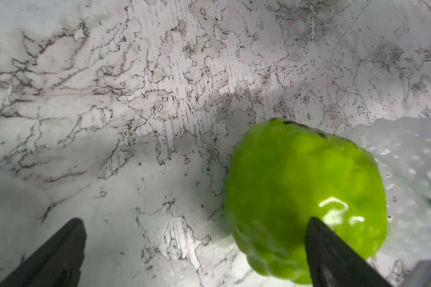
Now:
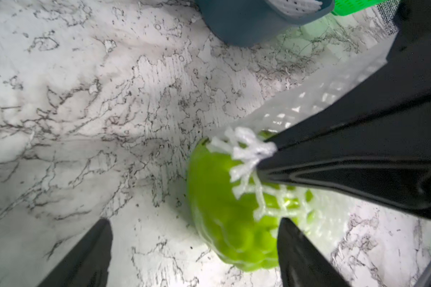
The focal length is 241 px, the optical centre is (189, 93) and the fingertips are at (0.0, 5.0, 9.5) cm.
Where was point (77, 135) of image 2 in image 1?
[64, 89]
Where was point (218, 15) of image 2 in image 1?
out of view
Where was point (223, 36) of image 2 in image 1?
out of view
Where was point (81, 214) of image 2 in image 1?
[75, 175]
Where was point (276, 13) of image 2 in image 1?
out of view
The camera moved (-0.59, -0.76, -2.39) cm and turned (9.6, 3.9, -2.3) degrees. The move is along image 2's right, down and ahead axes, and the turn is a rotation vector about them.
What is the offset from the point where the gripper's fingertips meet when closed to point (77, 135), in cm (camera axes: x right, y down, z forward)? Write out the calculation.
Match in image 1: (64, 89)
Lens distortion: small
Corrected for the turn = (64, 89) rotated by (-9.6, -3.9, 2.3) degrees = (40, 125)
Disparity in x = 40 - 77 = -37 px
Pixels from centre = 40 - 189 = -149 px
Depth = (focal length · move right - pixels from centre · move ahead) / disparity = (241 · (-0.59) - (-149) · (-2.39)) / (-37) = (-142.19 - 356.11) / (-37) = -498.3 / (-37) = 13.5 cm
Right of the camera ≈ -6.3 cm
Down from the camera ≈ 2.2 cm
From the fingertips = (right, down, depth) - fingertips = (-6.3, 2.2, 13.5) - (0.0, 5.0, 9.5) = (-6.3, -2.8, 4.0) cm
Would closing now pinch that exact spot? no
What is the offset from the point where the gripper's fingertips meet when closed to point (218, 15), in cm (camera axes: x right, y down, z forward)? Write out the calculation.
Match in image 1: out of view, so can't triangulate
Depth ≈ 20.6 cm
Right of the camera ≈ 2.4 cm
Down from the camera ≈ -6.2 cm
From the fingertips = (right, down, depth) - fingertips = (2.4, -6.2, 20.6) - (0.0, 5.0, 9.5) = (2.4, -11.2, 11.1) cm
Would closing now pinch that exact spot? no
